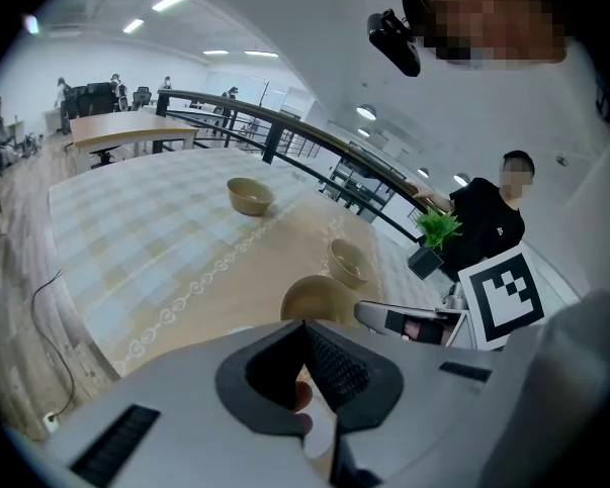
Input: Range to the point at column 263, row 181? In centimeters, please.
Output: 51.6 cm.
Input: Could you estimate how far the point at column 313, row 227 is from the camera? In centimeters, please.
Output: 42.9 cm.
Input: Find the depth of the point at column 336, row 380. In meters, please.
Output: 0.066 m.
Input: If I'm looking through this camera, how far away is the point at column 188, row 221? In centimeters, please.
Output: 24.4 cm.
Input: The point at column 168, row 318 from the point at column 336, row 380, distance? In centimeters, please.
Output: 19.1 cm.
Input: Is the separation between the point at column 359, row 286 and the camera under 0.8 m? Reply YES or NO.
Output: YES.
